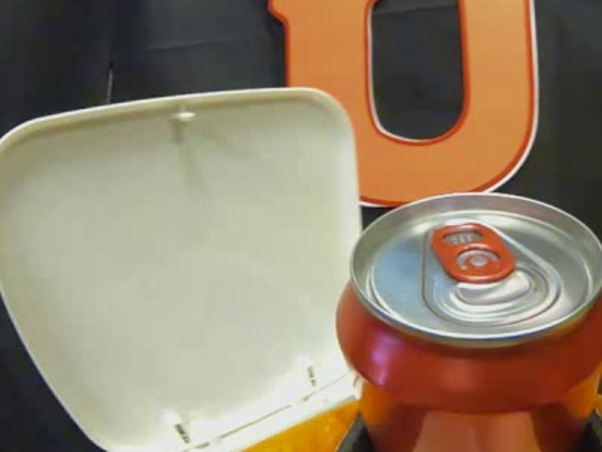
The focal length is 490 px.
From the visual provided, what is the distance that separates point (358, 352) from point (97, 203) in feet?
0.457

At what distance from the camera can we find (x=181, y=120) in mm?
200

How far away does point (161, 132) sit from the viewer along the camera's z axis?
0.197 metres

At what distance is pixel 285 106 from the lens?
0.230m

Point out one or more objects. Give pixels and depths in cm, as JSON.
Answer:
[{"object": "red pop can", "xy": [476, 358], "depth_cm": 8.0}]

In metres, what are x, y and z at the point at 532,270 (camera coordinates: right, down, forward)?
(0.045, 0.011, 0.086)

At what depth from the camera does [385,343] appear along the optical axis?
0.294 feet

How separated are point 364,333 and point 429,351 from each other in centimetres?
1.5

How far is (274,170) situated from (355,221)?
6.7cm

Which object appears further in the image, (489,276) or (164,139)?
(164,139)

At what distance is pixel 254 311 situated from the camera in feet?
0.815

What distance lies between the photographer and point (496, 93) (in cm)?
38.2

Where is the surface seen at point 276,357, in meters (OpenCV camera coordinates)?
(-0.018, 0.082, 0.263)

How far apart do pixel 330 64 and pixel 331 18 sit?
0.190ft

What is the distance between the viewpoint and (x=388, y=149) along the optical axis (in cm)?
45.2

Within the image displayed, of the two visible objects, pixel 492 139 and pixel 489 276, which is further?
pixel 492 139

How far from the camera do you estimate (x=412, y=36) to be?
1.374ft

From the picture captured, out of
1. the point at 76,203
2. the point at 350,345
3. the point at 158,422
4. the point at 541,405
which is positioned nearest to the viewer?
the point at 541,405
